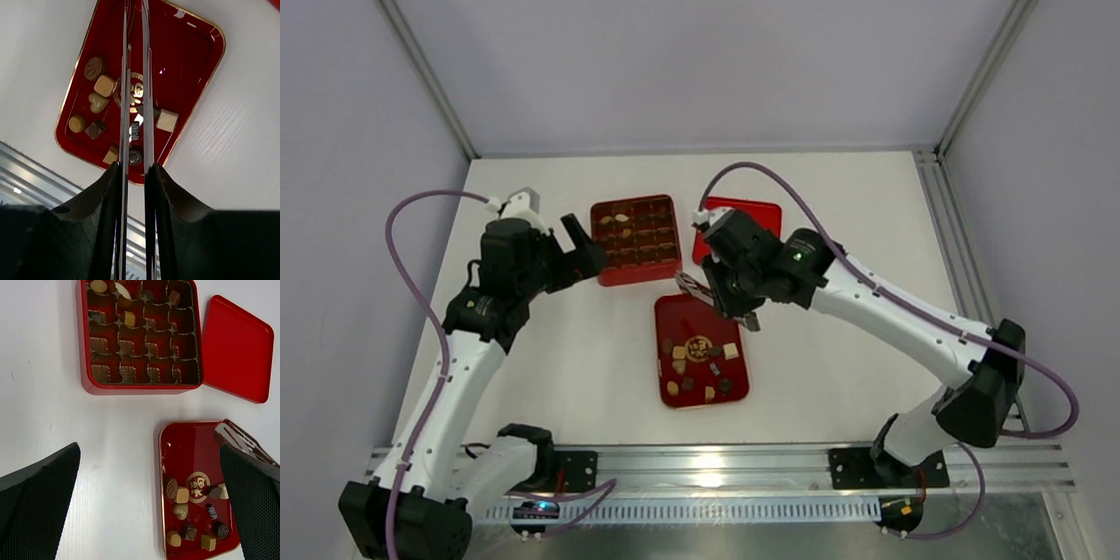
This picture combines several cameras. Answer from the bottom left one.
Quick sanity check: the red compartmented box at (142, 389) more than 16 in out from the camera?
no
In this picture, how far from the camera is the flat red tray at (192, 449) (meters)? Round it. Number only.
0.41
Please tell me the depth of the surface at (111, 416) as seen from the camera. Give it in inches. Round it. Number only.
14
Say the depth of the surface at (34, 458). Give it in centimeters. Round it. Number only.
32
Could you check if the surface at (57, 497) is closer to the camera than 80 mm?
no
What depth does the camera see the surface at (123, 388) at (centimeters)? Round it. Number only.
31
